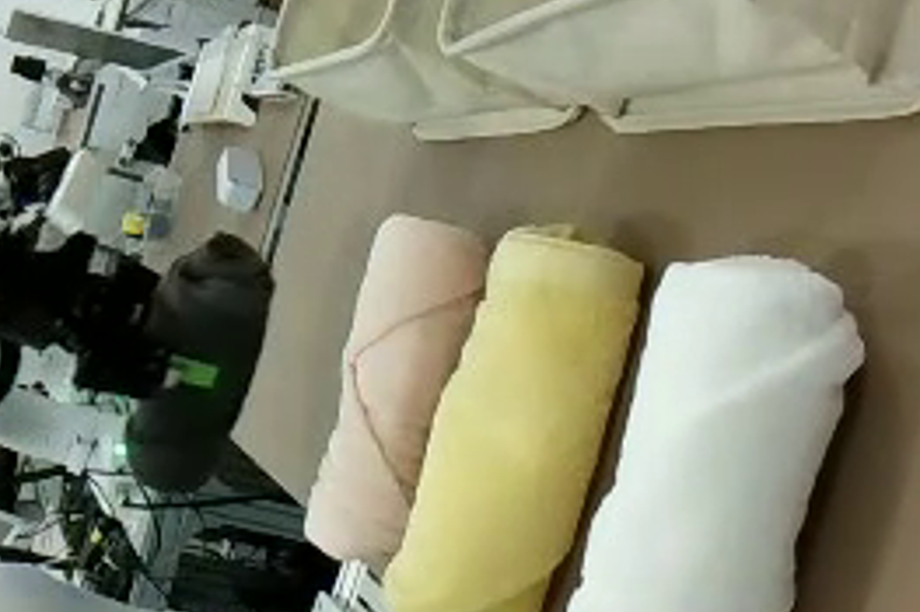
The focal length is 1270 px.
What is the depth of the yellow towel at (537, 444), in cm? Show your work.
Real span ≈ 8.3 cm
Edge pixels: (440, 414), (597, 463)
Span in pixels = √((597 - 440)² + (463 - 414)²) = 164 px
Distance = focal length · real span / span in pixels = 1270 · 8.3 / 164 = 64.3 cm
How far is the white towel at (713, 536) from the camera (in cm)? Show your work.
Real span ≈ 7.4 cm
Edge pixels: (603, 506), (792, 559)
Span in pixels = √((792 - 603)² + (559 - 506)²) = 196 px
Distance = focal length · real span / span in pixels = 1270 · 7.4 / 196 = 47.9 cm
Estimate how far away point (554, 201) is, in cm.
76.3
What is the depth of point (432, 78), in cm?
76.7
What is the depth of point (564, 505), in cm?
62.0
